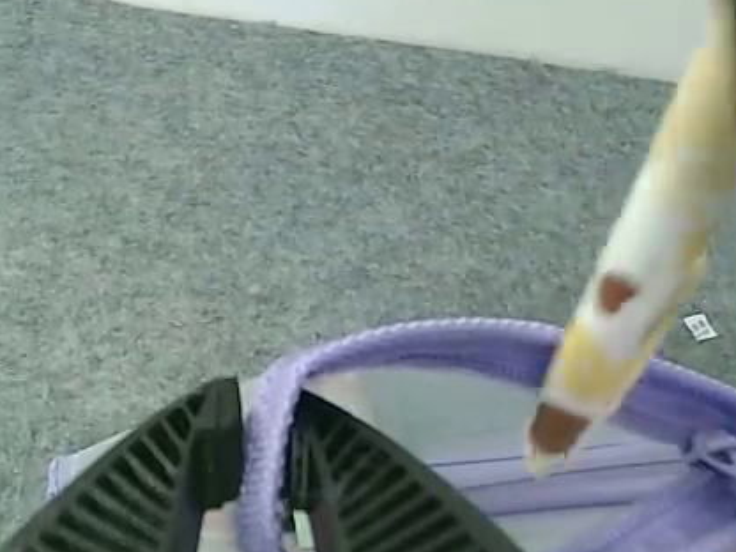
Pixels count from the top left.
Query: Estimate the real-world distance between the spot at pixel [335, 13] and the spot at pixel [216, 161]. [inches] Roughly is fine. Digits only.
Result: 4
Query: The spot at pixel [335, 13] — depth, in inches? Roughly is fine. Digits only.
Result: 16
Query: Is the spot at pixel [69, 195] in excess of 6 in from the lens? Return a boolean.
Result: true
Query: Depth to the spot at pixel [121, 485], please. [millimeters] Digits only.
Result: 104
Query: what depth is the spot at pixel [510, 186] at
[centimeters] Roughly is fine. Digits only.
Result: 38
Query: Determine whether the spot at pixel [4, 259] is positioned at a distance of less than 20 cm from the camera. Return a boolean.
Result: false
